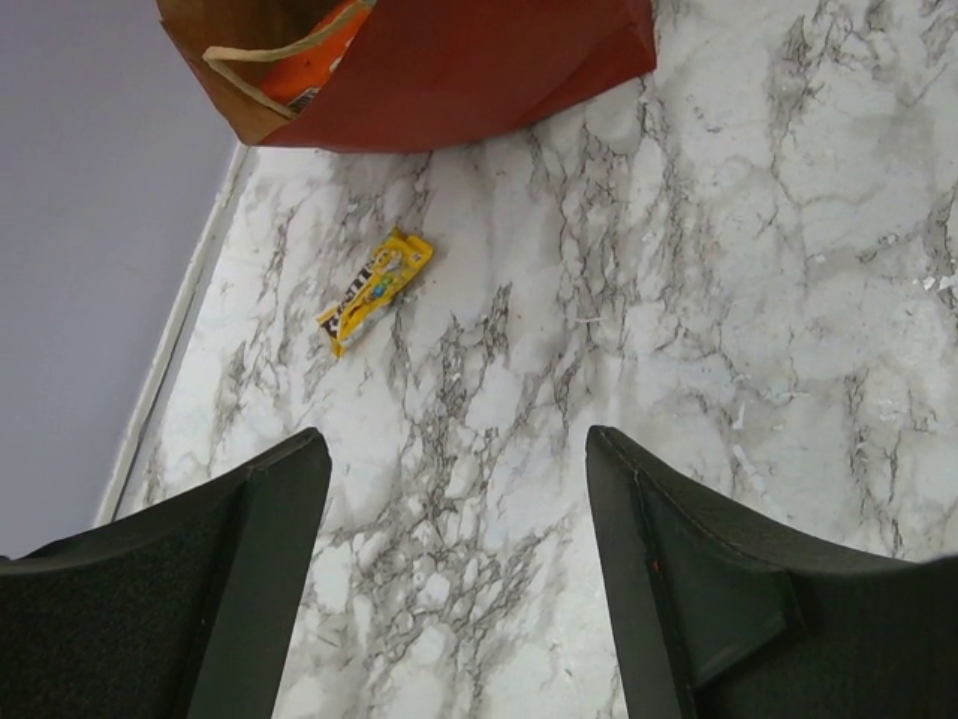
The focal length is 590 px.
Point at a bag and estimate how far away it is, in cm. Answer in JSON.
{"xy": [437, 74], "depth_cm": 36.0}
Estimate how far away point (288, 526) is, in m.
0.119
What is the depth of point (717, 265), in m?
0.443
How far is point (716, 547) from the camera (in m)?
0.074
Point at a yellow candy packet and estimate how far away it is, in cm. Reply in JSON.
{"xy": [397, 261], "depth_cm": 50.3}
